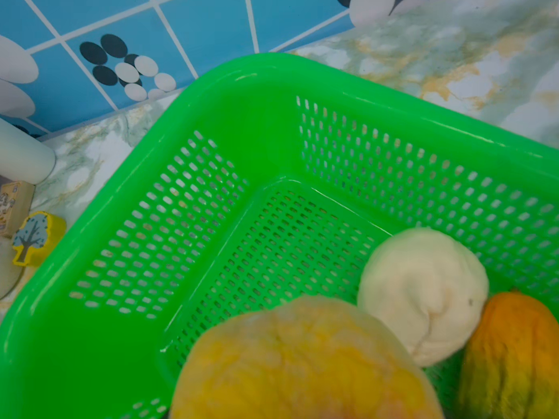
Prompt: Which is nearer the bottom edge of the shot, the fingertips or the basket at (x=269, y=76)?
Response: the fingertips

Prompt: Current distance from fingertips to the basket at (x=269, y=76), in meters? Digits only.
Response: 0.172

